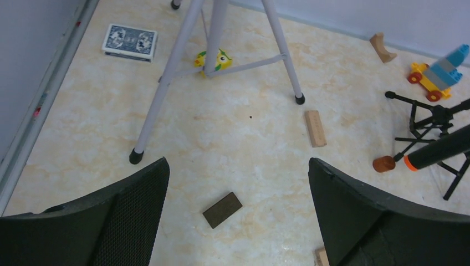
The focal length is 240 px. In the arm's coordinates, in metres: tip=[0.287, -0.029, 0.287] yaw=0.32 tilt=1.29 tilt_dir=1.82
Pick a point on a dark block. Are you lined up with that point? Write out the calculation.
Dark block: at (229, 205)
Where the gripper would land if lowered straight down: (202, 210)
Gap right in the image ≈ 0.040 m
Gap up in the image ≈ 0.008 m
Image right, in the arm's axes = (cos(yaw), sin(yaw)) = (cos(0.32), sin(0.32)) = (0.949, 0.315)
Image up, in the arm's axes = (-sin(yaw), cos(yaw)) = (-0.315, 0.949)
Move = gap right * image right + gap up * image up = 0.040 * (0.949, 0.315) + 0.008 * (-0.315, 0.949) = (0.035, 0.020) m
Goal = tip + move = (0.287, -0.029) + (0.035, 0.020) = (0.322, -0.009) m
Length of the move = sqrt(0.035^2 + 0.020^2) = 0.040 m
Lined up (within 0.02 m)? 0.040 >= 0.02, so no
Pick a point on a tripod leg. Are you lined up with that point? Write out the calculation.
Tripod leg: at (287, 65)
Where the gripper would land if lowered straight down: (202, 210)
Gap right in the image ≈ 0.119 m
Gap up in the image ≈ 0.224 m
Image right, in the arm's axes = (cos(yaw), sin(yaw)) = (cos(0.32), sin(0.32)) = (0.949, 0.315)
Image up, in the arm's axes = (-sin(yaw), cos(yaw)) = (-0.315, 0.949)
Move = gap right * image right + gap up * image up = 0.119 * (0.949, 0.315) + 0.224 * (-0.315, 0.949) = (0.042, 0.250) m
Goal = tip + move = (0.287, -0.029) + (0.042, 0.250) = (0.329, 0.221) m
Length of the move = sqrt(0.042^2 + 0.250^2) = 0.254 m
Lined up (within 0.02 m)? 0.254 >= 0.02, so no
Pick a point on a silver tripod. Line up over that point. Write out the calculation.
Silver tripod: at (185, 36)
Where the gripper would land if lowered straight down: (202, 210)
Gap right in the image ≈ -0.047 m
Gap up in the image ≈ 0.172 m
Image right, in the arm's axes = (cos(yaw), sin(yaw)) = (cos(0.32), sin(0.32)) = (0.949, 0.315)
Image up, in the arm's axes = (-sin(yaw), cos(yaw)) = (-0.315, 0.949)
Move = gap right * image right + gap up * image up = -0.047 * (0.949, 0.315) + 0.172 * (-0.315, 0.949) = (-0.099, 0.148) m
Goal = tip + move = (0.287, -0.029) + (-0.099, 0.148) = (0.188, 0.119) m
Length of the move = sqrt((-0.099)^2 + 0.148^2) = 0.178 m
Lined up before moving (within 0.02 m)? 0.178 >= 0.02, so no
